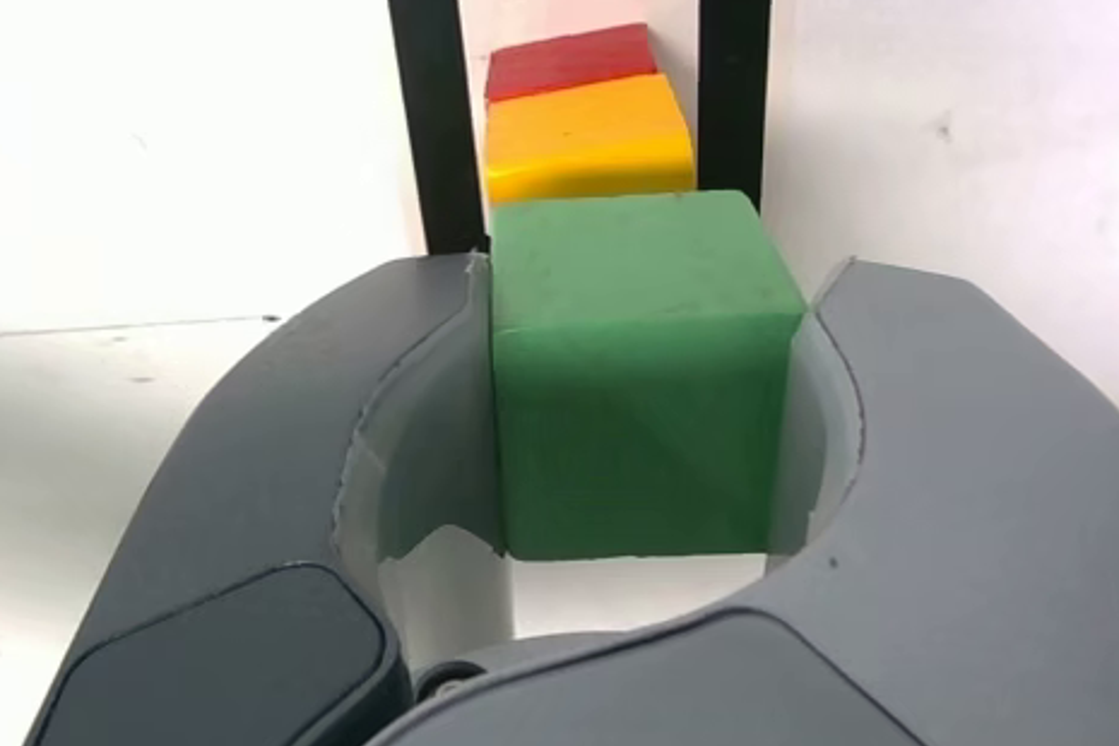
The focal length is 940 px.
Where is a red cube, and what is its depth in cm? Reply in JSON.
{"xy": [566, 63], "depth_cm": 22.8}
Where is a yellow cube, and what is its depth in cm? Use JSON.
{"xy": [590, 150], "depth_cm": 18.1}
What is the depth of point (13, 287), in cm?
29.2
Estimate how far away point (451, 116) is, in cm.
25.7
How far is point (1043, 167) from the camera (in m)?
0.258
